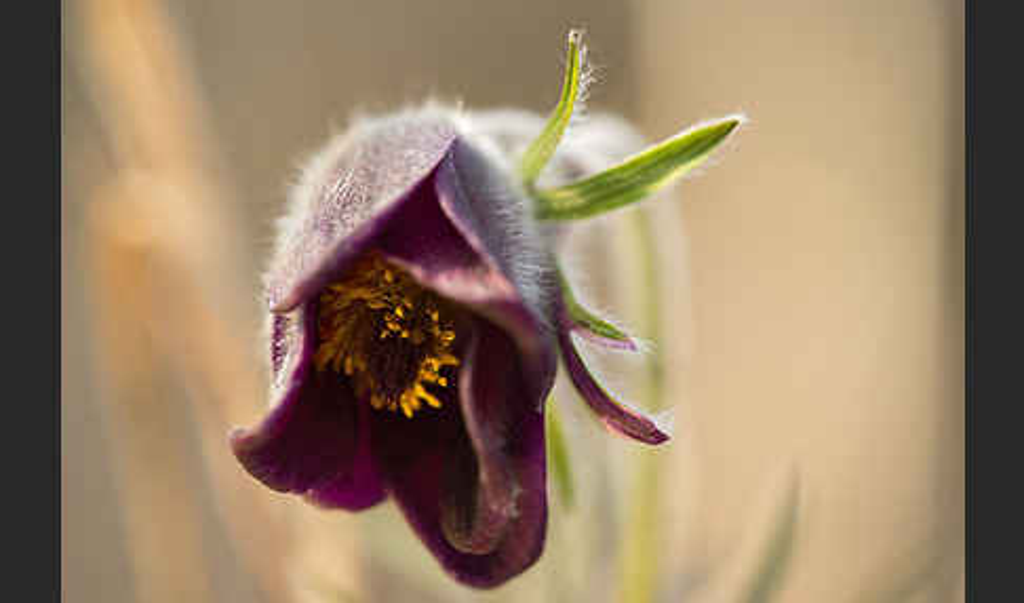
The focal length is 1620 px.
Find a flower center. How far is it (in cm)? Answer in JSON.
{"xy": [386, 336], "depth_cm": 10.6}
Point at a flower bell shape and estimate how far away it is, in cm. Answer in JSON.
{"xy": [424, 336], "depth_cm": 10.6}
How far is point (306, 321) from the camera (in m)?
0.100
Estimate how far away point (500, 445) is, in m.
0.097
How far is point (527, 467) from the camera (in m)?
0.100
